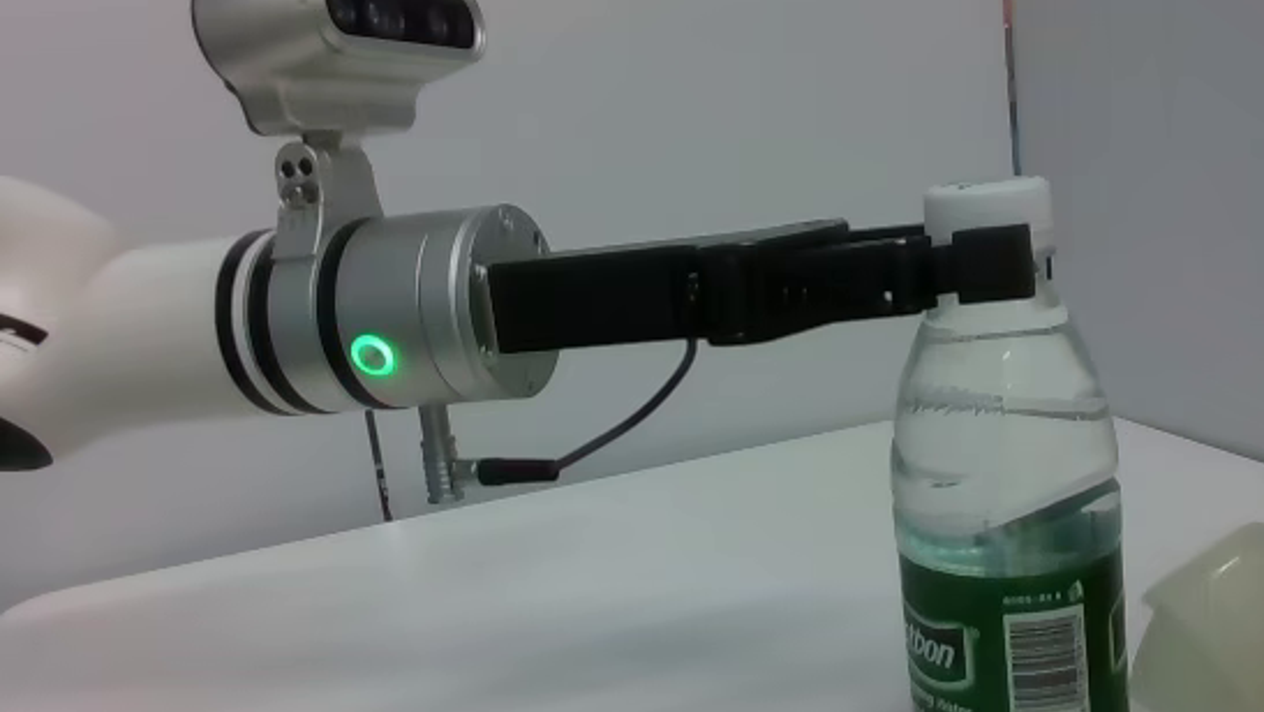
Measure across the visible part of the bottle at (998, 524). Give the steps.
True span: about 5.8 cm
Endpoints: (897, 530), (1119, 517)
Apparent span = sqrt((1119 - 897)^2 + (530 - 517)^2) = 222 px
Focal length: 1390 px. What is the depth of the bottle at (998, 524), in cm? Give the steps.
Distance from the camera = focal length * true span / apparent span = 1390 * 5.8 / 222 = 36.3 cm
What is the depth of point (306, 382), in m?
0.397
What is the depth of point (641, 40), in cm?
78.0
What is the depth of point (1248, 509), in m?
0.640
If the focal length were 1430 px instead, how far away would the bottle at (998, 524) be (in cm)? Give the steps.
Distance from the camera = focal length * true span / apparent span = 1430 * 5.8 / 222 = 37.4 cm
